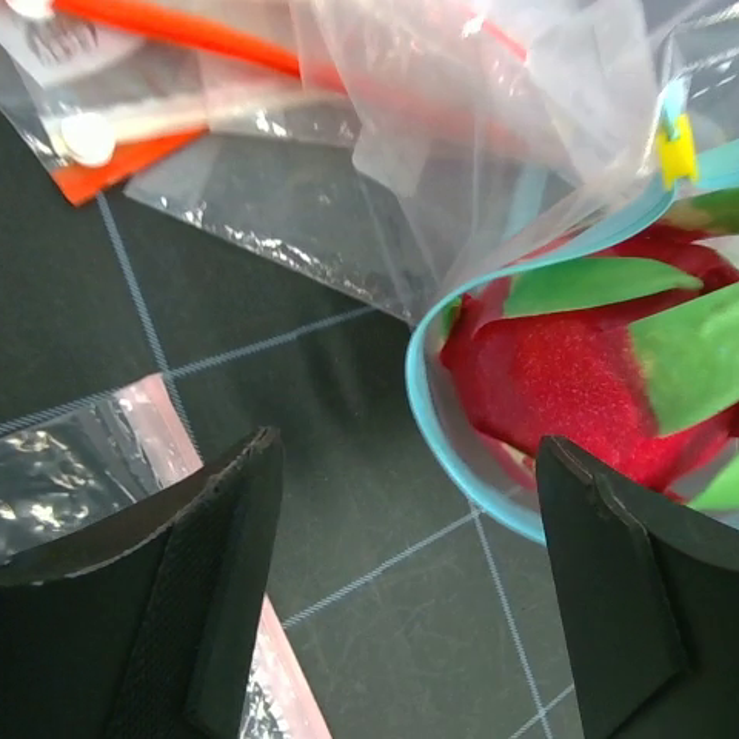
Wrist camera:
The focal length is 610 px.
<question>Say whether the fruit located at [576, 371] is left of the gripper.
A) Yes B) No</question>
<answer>B</answer>
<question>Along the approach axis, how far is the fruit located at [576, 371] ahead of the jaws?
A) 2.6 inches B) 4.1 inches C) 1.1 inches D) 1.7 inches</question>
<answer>C</answer>
